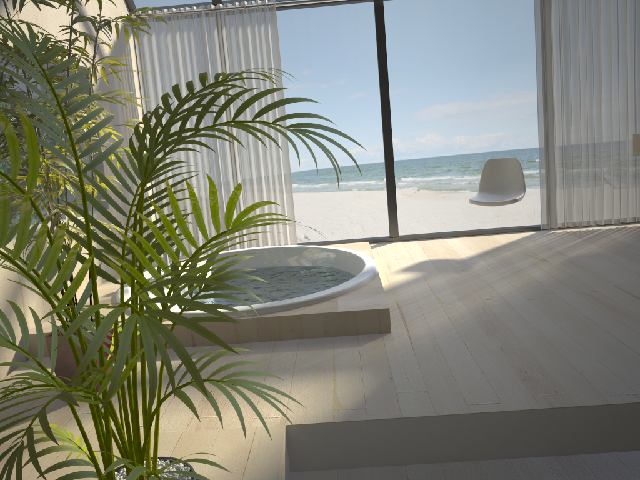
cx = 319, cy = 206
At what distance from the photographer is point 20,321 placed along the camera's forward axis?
1176 millimetres

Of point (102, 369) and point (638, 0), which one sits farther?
point (638, 0)

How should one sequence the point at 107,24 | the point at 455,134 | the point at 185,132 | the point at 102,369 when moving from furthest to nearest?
the point at 455,134
the point at 107,24
the point at 185,132
the point at 102,369

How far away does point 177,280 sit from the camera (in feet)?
3.14

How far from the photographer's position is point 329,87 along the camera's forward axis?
14739 mm

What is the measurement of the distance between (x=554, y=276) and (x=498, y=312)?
0.77m

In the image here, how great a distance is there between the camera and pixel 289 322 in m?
2.70

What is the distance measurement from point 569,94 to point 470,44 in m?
10.4

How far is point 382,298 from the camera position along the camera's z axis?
2838 mm

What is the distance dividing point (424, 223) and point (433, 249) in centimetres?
1088

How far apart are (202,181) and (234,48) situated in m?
1.14

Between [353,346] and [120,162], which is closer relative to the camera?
[120,162]

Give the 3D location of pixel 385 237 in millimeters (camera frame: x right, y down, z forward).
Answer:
(583, 268, 4888)

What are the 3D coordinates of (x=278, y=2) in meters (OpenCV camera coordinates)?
(-0.34, -1.65, 4.48)

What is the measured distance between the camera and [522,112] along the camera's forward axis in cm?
1419

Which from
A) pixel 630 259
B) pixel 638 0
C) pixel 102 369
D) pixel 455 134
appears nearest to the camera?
pixel 102 369

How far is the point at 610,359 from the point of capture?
2203mm

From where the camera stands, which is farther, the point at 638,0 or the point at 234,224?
the point at 638,0

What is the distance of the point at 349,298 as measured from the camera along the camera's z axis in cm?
289

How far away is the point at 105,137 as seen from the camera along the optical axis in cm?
126

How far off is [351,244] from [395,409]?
7.67ft

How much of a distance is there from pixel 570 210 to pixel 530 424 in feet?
10.5

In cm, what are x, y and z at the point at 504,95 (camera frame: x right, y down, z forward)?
(476, -287, 1424)
